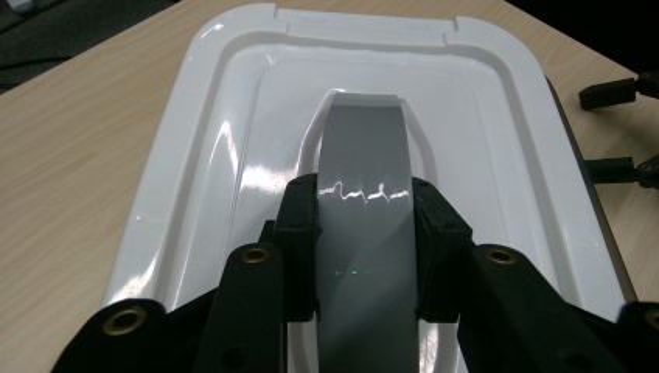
1. distance camera the surface at <403, 227>
Measure in cm.
About 8.6 cm.
2. Would you say the surface at <24, 70> or the surface at <600, 58> is farther from the camera?
The surface at <24, 70>.
3. Calculate the distance from the surface at <140, 170> to the surface at <44, 291>. Measure in cm.
About 10.9 cm.
4. In this picture, how far from the camera is the surface at <44, 291> in cm?
About 23.9 cm.
